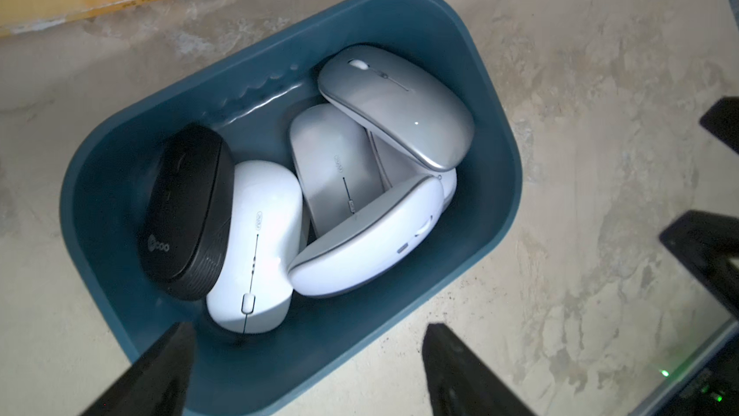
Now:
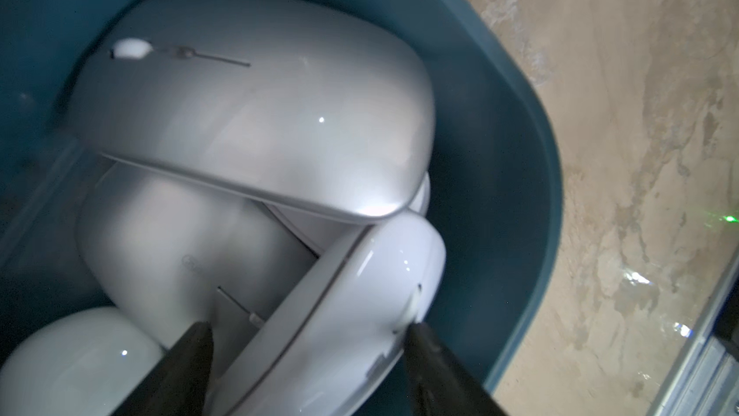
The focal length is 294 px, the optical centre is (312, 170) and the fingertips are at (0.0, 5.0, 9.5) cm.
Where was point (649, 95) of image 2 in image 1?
[605, 229]
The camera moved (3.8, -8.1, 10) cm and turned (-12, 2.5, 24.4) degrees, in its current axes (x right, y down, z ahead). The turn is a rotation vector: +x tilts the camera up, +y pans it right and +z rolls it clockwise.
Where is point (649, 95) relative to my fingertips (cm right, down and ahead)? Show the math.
Same point in image 1: (605, 229)
Lens distortion: small
With the camera's turn undone = (605, 229) rotated by (12, -2.5, -24.4) degrees = (573, 47)
Shift in x = 573 - 649 = -76 px
Pixels from centre = 573 - 312 = 261 px
Depth = (focal length * move right - pixels from centre * move ahead) / shift = (294 * 3.8 - 261 * 10) / (-76) = (1117.2 - 2610) / (-76) = -1492.8 / (-76) = 19.6 cm
Right of the camera: about 22.6 cm
Down from the camera: about -4.6 cm
From the fingertips = (right, down, depth) - fingertips = (22.6, -4.6, 19.6) - (0.0, 5.0, 9.5) = (22.6, -9.6, 10.1) cm
Between the fingers? no
